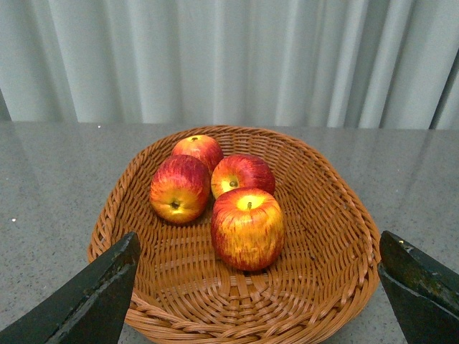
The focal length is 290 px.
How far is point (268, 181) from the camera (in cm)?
30.8
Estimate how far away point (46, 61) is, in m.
0.63
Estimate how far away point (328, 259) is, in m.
0.26
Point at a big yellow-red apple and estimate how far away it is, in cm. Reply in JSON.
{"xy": [247, 233], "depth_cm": 23.8}
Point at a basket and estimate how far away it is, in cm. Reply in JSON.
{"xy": [190, 299], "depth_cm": 23.7}
